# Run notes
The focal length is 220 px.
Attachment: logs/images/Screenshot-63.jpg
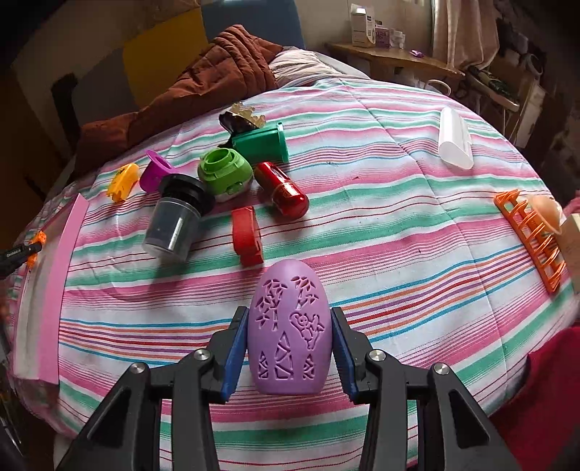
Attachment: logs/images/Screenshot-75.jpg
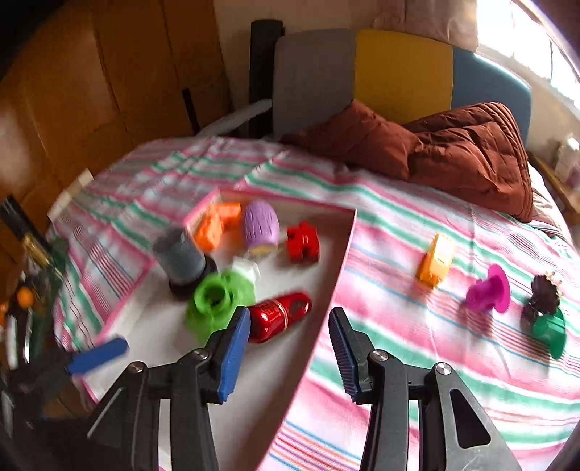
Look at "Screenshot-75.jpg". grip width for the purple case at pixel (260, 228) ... 0.039 meters.
